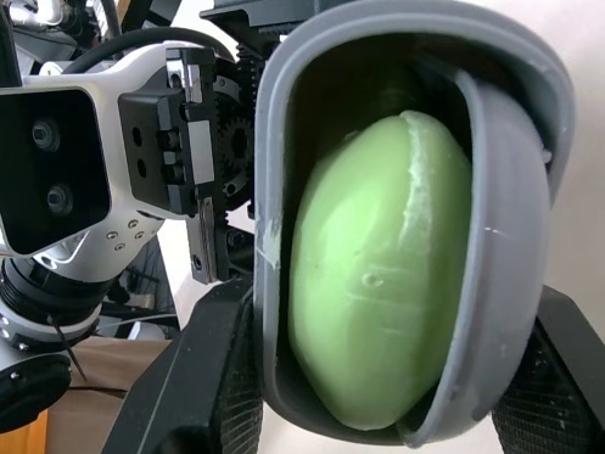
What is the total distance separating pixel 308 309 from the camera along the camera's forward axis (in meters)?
0.063

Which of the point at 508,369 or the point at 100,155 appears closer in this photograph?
the point at 508,369

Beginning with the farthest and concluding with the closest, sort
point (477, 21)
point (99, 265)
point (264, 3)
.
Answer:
point (99, 265), point (264, 3), point (477, 21)

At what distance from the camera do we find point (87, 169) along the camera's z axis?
14.5 cm

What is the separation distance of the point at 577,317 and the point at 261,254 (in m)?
0.048

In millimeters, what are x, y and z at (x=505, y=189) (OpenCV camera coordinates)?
(24, -4, 55)

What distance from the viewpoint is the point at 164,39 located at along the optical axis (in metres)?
0.196

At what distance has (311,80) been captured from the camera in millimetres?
68

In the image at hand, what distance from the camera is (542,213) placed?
56mm

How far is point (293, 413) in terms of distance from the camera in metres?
0.073

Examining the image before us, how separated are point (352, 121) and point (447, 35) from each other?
0.017 m

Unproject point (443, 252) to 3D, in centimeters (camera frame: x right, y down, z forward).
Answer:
(1.7, 0.3, 5.7)

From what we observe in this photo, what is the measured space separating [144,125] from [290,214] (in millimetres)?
101

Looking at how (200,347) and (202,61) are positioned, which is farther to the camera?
(202,61)

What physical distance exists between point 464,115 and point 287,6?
5.5cm

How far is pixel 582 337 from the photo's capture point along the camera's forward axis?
0.064 meters

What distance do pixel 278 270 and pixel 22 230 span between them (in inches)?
3.60

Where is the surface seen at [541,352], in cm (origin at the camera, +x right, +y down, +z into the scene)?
(3.2, 1.7, 6.2)

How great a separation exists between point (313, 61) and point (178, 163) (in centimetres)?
9.6

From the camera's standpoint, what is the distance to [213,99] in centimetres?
15.4

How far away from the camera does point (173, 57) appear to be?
15.2 centimetres

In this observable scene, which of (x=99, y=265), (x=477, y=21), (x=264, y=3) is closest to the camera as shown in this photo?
(x=477, y=21)

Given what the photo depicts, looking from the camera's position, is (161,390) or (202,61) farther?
(202,61)
